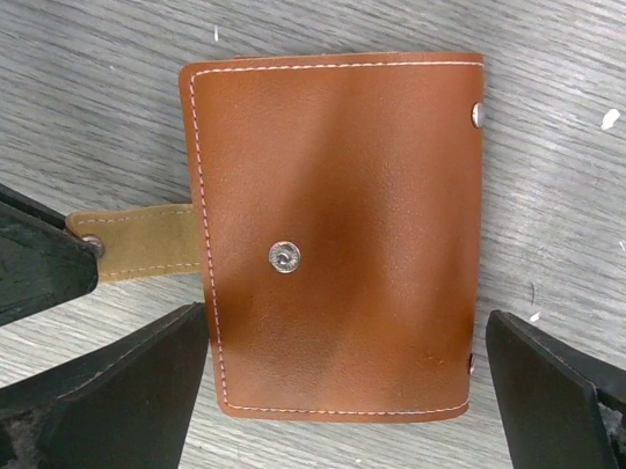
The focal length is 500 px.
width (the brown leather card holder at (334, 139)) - 0.08 meters.
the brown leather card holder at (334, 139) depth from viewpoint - 0.13 meters.
